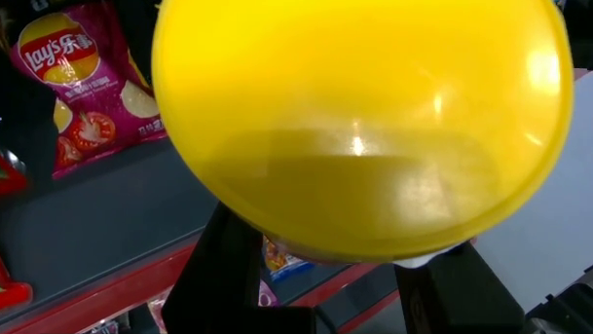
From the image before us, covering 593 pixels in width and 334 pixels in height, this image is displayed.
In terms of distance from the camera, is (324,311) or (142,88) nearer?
(142,88)

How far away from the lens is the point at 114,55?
0.390 metres

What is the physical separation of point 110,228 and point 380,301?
3.280 ft

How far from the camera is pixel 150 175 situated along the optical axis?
1.257ft

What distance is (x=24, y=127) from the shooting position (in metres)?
0.429

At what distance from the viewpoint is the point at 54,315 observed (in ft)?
0.938

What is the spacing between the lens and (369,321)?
106.5cm

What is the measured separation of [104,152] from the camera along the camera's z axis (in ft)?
1.295

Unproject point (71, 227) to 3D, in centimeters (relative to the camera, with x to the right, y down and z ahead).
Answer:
(-24.1, 6.5, 33.9)

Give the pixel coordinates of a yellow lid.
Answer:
[362,117]

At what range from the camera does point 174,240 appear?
0.325 m

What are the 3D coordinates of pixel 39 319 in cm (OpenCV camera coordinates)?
(-22.9, 13.6, 28.2)

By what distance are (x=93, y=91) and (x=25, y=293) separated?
21.3 centimetres

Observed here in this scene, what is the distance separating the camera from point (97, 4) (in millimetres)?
373

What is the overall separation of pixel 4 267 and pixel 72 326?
0.293 feet

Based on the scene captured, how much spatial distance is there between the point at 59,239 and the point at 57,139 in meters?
0.127

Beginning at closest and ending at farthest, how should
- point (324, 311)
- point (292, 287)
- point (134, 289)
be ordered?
1. point (134, 289)
2. point (292, 287)
3. point (324, 311)

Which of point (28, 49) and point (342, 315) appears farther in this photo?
point (342, 315)
